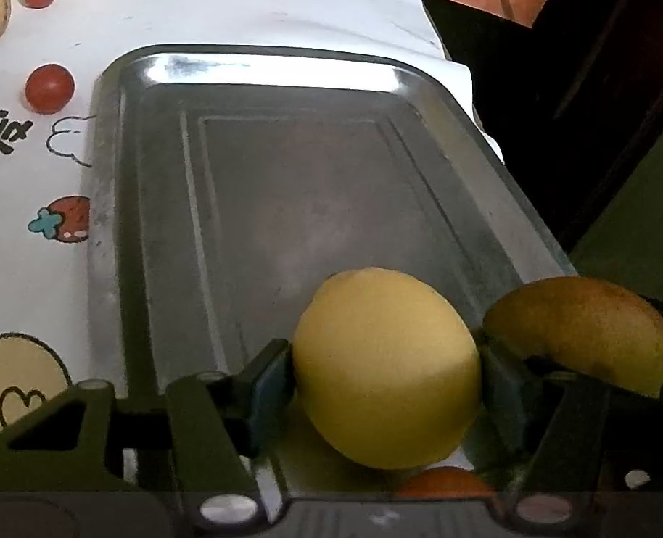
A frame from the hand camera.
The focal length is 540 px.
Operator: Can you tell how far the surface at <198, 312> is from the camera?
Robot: Around 18.7 cm.
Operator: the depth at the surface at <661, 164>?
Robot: Around 71.3 cm.
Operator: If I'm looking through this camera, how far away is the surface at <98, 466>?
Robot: Around 6.9 cm.
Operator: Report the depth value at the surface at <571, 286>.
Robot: Around 18.2 cm.
